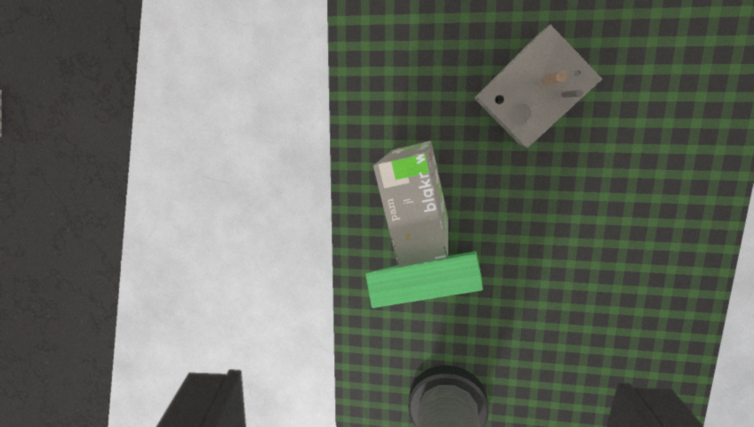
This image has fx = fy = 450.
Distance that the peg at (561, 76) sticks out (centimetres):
6cm
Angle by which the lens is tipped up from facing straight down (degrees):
16°
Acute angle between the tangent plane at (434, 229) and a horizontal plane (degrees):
0°
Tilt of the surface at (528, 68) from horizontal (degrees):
0°
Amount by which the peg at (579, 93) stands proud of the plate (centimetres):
5cm
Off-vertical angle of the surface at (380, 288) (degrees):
72°
